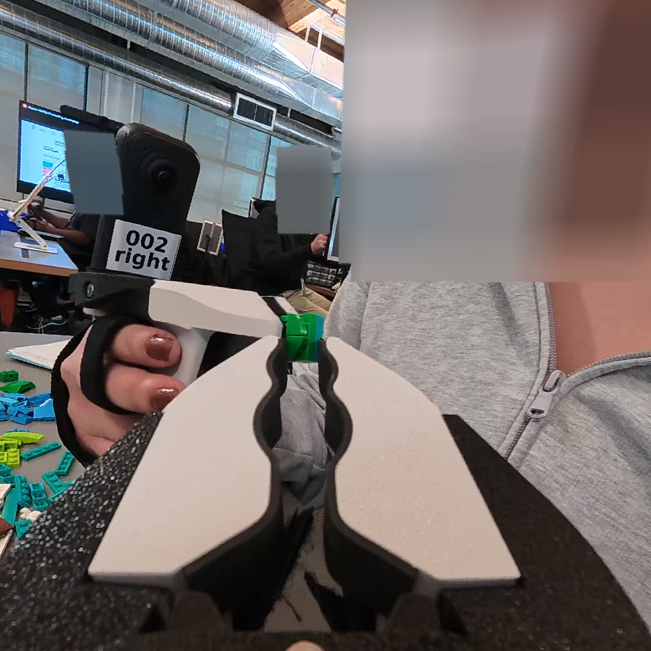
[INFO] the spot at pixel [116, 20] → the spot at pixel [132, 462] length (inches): 232.0
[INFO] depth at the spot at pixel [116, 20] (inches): 182.8
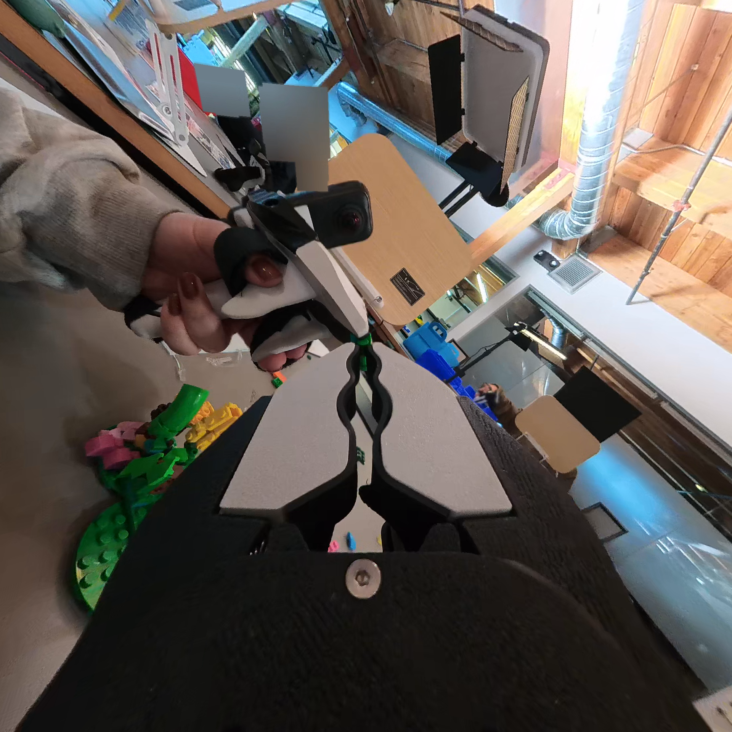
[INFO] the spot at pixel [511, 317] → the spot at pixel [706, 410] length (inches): 83.2
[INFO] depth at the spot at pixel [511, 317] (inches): 167.3
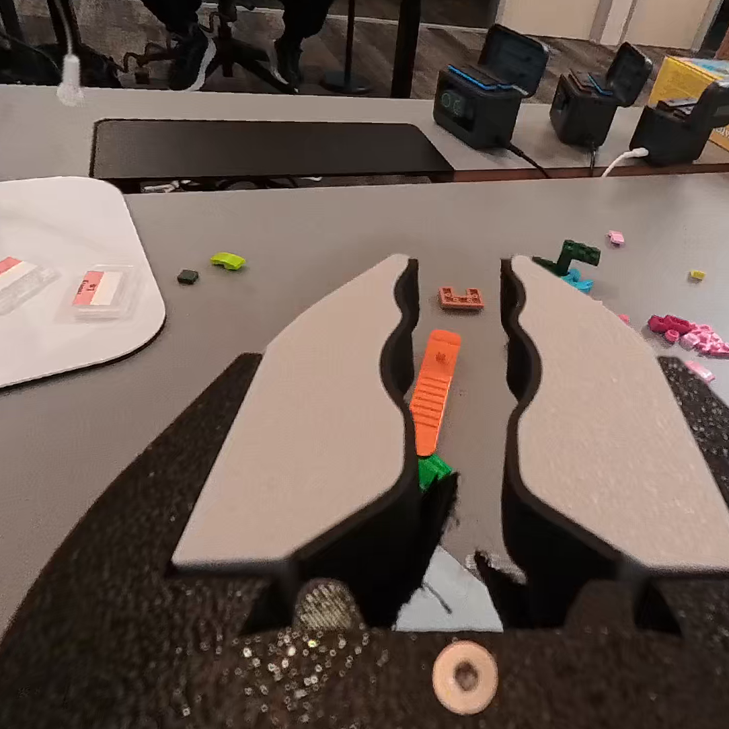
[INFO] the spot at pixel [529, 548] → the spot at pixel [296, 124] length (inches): 18.0
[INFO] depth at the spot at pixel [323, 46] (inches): 111.9
